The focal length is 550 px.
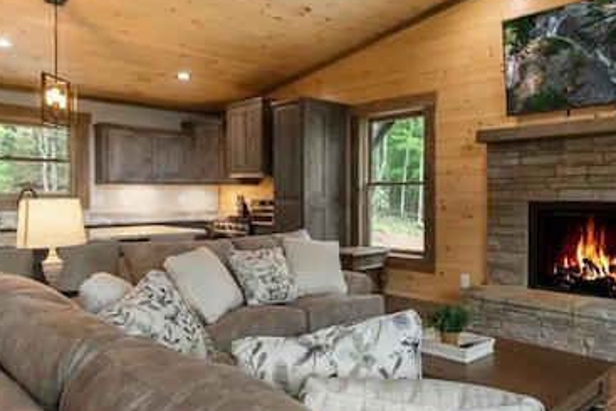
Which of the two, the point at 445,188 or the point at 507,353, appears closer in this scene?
the point at 507,353

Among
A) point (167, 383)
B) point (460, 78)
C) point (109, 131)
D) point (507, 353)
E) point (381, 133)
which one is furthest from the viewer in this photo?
point (109, 131)

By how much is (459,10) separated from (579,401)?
12.6 ft

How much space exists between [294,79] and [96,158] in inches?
102

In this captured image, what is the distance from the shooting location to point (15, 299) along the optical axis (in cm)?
168

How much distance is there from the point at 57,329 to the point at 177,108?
6.51m

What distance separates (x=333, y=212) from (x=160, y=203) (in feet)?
8.82

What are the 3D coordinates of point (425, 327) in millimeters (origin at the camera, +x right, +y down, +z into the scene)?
(574, 593, 2615)

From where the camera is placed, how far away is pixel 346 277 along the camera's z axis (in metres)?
4.18

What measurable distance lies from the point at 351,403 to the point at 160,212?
6706mm

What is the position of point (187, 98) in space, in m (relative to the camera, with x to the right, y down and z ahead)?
(-1.51, -1.37, 7.18)

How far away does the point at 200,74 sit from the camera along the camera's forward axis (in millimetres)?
6327

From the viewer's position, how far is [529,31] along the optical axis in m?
4.27

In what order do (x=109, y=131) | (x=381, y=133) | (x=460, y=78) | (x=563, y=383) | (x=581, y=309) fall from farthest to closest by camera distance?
(x=109, y=131), (x=381, y=133), (x=460, y=78), (x=581, y=309), (x=563, y=383)

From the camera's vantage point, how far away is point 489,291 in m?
4.37

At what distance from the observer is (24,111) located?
6417mm

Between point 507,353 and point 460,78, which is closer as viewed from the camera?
point 507,353

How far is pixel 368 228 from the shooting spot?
5895 millimetres

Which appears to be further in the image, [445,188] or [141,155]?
[141,155]

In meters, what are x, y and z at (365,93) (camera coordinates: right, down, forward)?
(0.62, -1.19, 5.76)

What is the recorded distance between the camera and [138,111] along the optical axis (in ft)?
23.8

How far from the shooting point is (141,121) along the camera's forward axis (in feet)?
23.9

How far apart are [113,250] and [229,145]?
2.42 metres
